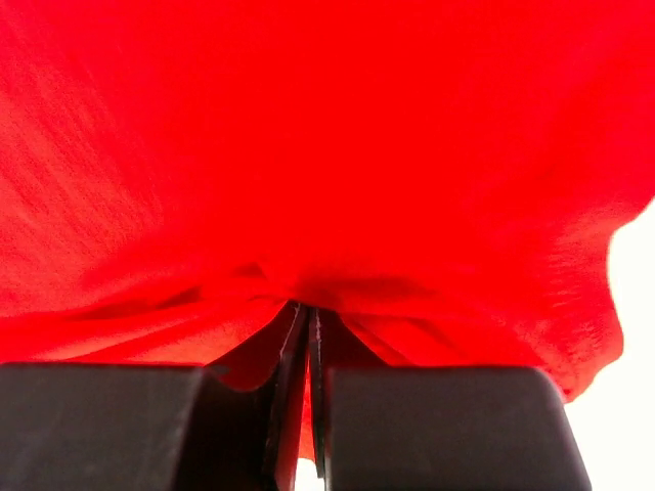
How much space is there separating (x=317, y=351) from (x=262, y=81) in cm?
7.1

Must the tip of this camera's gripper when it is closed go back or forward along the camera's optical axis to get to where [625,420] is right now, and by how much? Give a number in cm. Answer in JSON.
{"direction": "forward", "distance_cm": 5.0}

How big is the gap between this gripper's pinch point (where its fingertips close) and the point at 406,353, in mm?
43

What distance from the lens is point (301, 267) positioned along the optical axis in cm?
13.4

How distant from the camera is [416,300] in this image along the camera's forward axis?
0.14 meters

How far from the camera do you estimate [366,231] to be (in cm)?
12.4

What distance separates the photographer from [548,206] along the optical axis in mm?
114

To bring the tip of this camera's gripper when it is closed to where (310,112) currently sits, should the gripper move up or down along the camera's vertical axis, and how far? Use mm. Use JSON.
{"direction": "up", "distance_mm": 54}

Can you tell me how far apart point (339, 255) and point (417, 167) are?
0.118ft

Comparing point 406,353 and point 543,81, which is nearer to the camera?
point 543,81

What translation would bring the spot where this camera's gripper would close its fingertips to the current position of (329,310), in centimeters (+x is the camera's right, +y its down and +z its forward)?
(0.7, 0.1, -2.8)

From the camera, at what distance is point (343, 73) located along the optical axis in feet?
0.33

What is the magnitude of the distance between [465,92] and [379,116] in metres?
0.02

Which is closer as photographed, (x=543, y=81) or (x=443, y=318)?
(x=543, y=81)

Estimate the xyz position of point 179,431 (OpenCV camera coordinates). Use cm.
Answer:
(-1.1, 1.4, 3.1)

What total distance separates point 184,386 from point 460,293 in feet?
0.38

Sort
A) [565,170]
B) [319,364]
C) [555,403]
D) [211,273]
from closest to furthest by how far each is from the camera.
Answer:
[555,403] → [319,364] → [565,170] → [211,273]

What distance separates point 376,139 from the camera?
0.11 meters

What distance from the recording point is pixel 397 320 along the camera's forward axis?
150mm

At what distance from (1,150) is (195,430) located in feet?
0.46

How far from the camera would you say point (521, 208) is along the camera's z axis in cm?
11.6

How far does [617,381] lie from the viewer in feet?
0.56

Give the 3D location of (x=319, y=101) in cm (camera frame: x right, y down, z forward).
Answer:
(-0.2, -4.0, 10.6)

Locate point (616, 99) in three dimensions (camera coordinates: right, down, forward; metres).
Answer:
(0.071, -0.038, 0.098)

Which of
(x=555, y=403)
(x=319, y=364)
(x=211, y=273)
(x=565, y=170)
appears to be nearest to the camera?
(x=555, y=403)

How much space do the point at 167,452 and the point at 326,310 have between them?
0.302 feet
